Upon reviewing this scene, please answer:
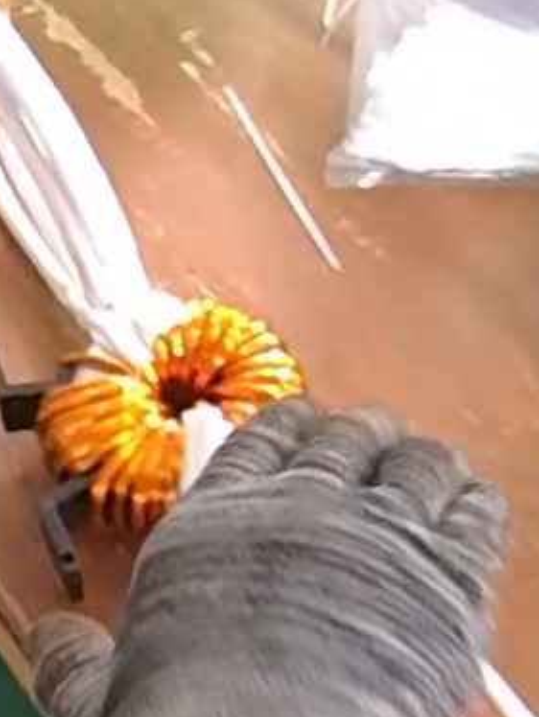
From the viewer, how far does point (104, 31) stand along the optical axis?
609mm

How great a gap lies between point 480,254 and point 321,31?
149 mm

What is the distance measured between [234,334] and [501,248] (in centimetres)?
15.7

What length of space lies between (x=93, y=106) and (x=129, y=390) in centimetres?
19.5

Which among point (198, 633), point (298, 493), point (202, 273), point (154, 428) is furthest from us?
point (202, 273)

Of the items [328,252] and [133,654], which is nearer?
[133,654]

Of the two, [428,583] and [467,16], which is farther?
[467,16]

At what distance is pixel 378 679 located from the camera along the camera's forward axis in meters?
0.264

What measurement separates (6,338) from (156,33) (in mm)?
192

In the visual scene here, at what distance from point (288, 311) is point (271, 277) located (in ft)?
0.062

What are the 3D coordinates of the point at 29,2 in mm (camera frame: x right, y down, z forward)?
(-118, -176, 610)

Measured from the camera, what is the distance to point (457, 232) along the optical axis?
0.554m

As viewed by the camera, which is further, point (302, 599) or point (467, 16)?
point (467, 16)

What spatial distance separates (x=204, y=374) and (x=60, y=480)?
65mm

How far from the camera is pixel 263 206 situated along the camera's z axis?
0.551 metres

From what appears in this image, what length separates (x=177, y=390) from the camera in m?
0.452

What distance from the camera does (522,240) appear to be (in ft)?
1.814

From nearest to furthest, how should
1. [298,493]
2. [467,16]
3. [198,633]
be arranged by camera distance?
[198,633] < [298,493] < [467,16]

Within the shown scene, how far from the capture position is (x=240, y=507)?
0.295 meters

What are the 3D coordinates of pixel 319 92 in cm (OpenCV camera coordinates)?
(2.4, -12.6, 58.8)

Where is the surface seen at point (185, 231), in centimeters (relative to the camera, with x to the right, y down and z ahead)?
(-3.7, -5.6, 54.2)

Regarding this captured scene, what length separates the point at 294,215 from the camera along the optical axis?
1.804ft

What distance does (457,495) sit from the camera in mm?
311
